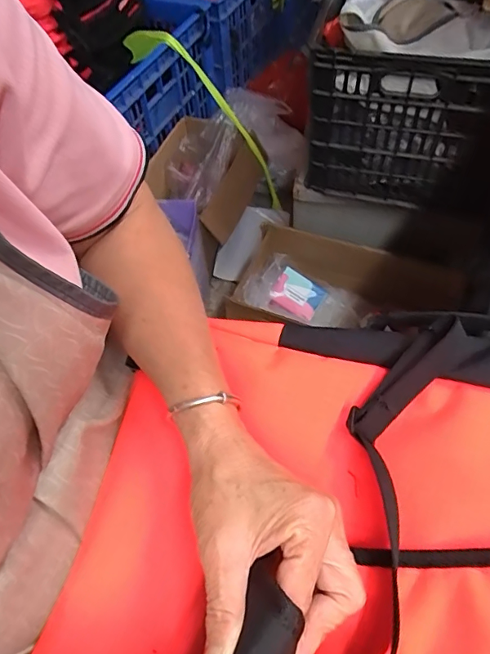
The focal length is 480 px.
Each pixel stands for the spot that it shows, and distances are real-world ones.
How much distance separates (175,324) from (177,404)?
0.06 m

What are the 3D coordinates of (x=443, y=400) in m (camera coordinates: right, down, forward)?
(0.140, 0.052, 0.338)

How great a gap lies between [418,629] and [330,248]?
86.5 cm

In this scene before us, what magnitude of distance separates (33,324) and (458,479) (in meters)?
0.26

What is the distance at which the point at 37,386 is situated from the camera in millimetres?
227

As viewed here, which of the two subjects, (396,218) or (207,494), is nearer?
(207,494)

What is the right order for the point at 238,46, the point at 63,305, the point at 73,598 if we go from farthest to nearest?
the point at 238,46
the point at 73,598
the point at 63,305

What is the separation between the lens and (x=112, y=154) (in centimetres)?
30.3

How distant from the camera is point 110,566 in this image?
1.026 ft

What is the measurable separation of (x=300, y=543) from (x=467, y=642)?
9.9cm

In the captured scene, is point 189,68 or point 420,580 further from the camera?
point 189,68

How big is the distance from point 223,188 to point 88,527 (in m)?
1.14

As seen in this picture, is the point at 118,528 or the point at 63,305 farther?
the point at 118,528

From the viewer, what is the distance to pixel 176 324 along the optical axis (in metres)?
0.33

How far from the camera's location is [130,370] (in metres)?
0.39

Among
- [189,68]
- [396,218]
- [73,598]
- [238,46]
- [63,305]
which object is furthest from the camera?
[238,46]

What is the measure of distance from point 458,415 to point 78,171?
0.968 feet

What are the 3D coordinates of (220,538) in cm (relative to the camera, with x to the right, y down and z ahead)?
(-1.3, 11.0, 24.7)

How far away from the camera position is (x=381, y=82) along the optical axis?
0.75 m

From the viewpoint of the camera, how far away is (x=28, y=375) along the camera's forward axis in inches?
8.67

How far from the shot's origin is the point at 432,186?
2.854 feet

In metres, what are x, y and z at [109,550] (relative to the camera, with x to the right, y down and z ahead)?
(-0.091, 0.149, 0.317)

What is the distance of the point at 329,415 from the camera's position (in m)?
0.34
